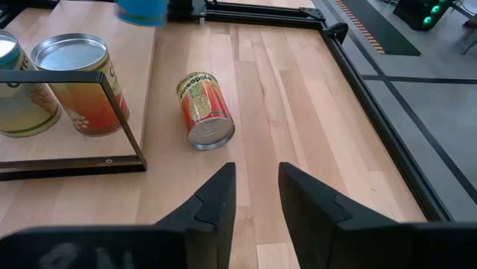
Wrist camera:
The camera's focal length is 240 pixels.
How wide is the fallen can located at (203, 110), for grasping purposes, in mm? 62 mm
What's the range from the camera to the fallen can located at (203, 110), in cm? 32.0 cm
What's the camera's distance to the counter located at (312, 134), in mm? 401 mm
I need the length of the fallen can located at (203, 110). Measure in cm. 11.7 cm
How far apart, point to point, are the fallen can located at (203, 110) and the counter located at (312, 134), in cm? 19.1 cm
